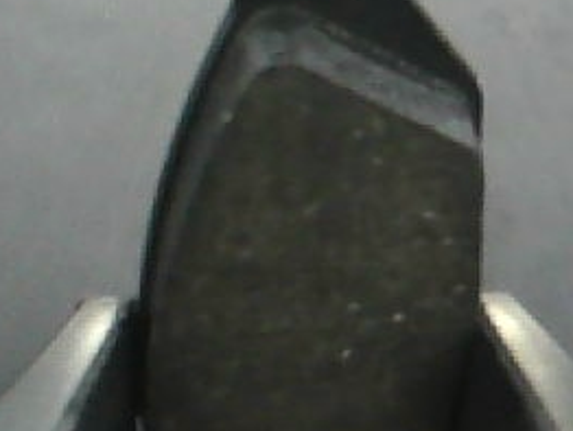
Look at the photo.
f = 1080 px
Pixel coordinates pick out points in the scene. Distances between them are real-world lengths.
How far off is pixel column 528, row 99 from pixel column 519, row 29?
0.093 m
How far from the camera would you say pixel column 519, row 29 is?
0.735 m
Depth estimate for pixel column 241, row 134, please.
0.112 m
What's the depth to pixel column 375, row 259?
0.143 m
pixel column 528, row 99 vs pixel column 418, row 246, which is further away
pixel column 528, row 99
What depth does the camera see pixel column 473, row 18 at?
0.746 m
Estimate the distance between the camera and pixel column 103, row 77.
0.672 m
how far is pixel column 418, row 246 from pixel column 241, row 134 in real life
0.024 m
